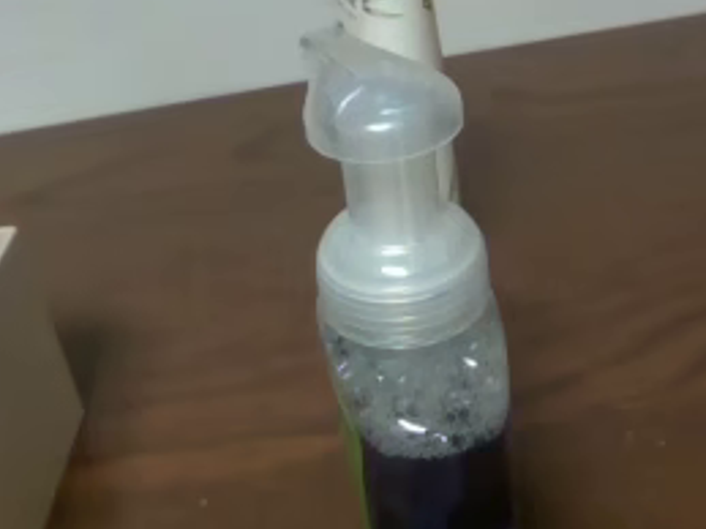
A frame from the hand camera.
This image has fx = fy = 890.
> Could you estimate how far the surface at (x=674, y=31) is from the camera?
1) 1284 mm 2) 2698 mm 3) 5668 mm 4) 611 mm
4
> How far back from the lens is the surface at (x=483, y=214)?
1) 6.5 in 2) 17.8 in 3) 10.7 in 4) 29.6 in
2
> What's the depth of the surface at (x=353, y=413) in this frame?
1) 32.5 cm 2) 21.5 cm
2
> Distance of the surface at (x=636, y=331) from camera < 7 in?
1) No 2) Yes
1
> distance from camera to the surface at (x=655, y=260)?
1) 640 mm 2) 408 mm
2
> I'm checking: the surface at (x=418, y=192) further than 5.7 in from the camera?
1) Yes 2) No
1
